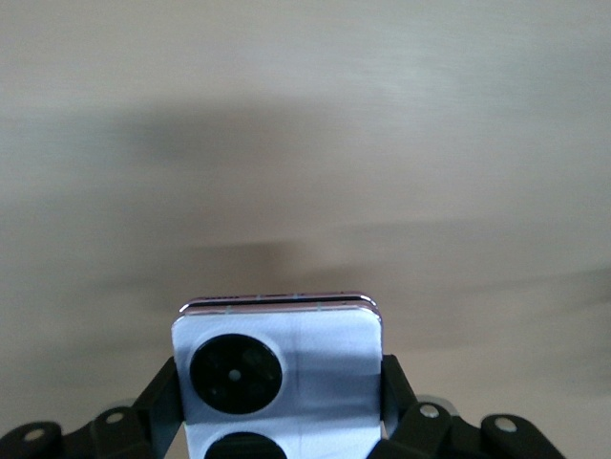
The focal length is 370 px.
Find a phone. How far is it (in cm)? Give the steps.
Position in the image: (279, 370)
Edge pixels: (179, 375), (380, 375)
Apparent size = 380 - 179 = 201 px
Actual size ≈ 7.0 cm
Depth = focal length × actual size / apparent size = 370 × 7.0 / 201 = 12.9 cm
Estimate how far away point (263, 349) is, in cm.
12.2
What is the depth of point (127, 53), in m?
0.185
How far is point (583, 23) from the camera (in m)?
0.184
